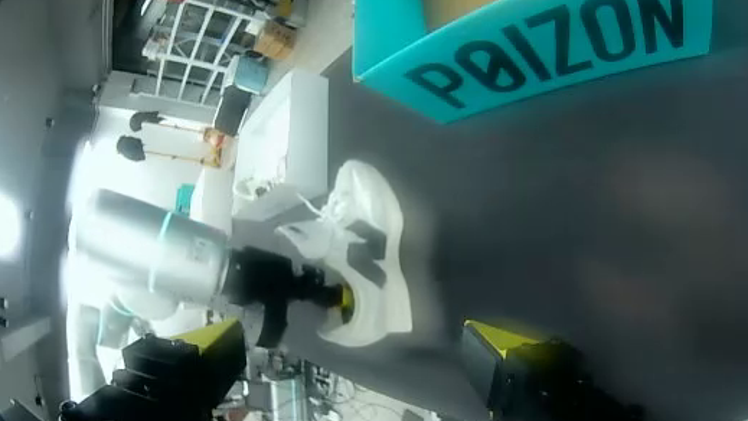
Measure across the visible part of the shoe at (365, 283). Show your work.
Actual span ≈ 22.0 cm
Opposite edges: (330, 196), (386, 334)
Apparent span = √((386 − 330)² + (334 − 196)²) = 149 px
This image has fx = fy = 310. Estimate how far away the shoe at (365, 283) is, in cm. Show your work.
Depth = focal length × actual span / apparent span = 310 × 22.0 / 149 = 45.8 cm
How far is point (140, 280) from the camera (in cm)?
26.9
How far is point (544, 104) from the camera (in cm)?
29.0
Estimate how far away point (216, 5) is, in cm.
240.3
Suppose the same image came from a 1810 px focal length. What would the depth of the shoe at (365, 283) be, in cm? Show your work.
Depth = focal length × actual span / apparent span = 1810 × 22.0 / 149 = 267.2 cm
